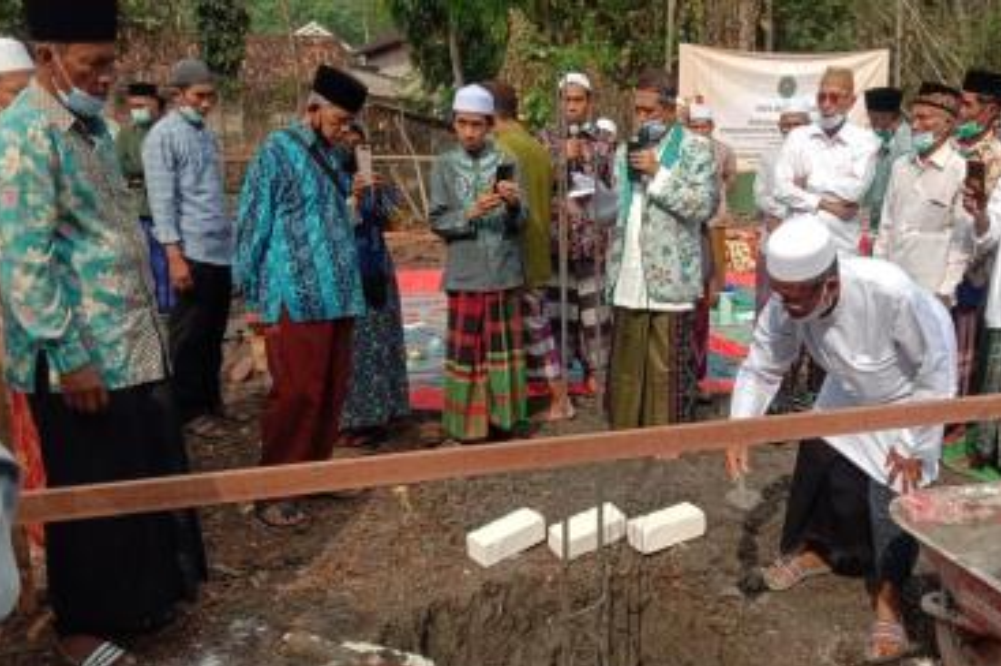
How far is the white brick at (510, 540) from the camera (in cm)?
465.6
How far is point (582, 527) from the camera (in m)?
4.76
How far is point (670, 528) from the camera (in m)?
4.78
